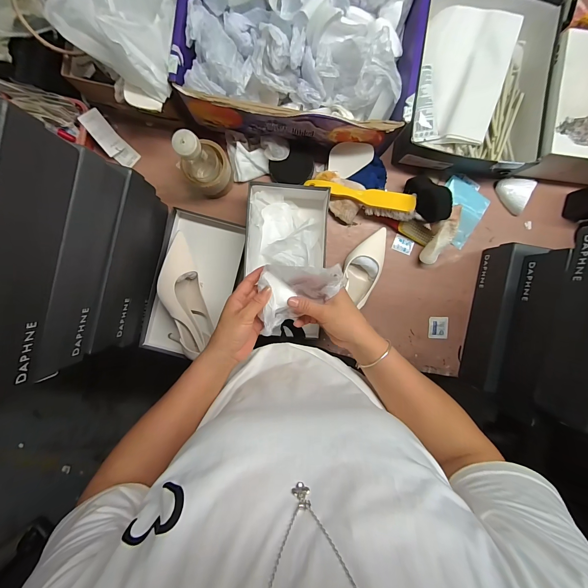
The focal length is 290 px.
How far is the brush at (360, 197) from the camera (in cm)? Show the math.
Edge pixels: (304, 185), (416, 204)
True size across the view ≈ 23.4 cm
Size in pixels = sqrt((416 - 304)^2 + (204 - 185)^2) = 114 px
Distance from the camera = focal length * true size / size in pixels = 290 * 23.4 / 114 = 59.5 cm
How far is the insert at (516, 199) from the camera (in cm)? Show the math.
Edge pixels: (495, 186), (536, 186)
True size across the view ≈ 9.0 cm
Size in pixels = 536 - 495 = 41 px
Distance from the camera = focal length * true size / size in pixels = 290 * 9.0 / 41 = 63.7 cm
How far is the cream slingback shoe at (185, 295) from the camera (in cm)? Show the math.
Edge pixels: (177, 232), (194, 359)
True size across the view ≈ 26.7 cm
Size in pixels = sqrt((194 - 177)^2 + (359 - 232)^2) = 128 px
Distance from the camera = focal length * true size / size in pixels = 290 * 26.7 / 128 = 60.5 cm
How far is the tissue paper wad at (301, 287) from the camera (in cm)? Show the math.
Edge pixels: (258, 286), (344, 286)
True size across the view ≈ 12.5 cm
Size in pixels = 344 - 258 = 86 px
Distance from the camera = focal length * true size / size in pixels = 290 * 12.5 / 86 = 42.2 cm
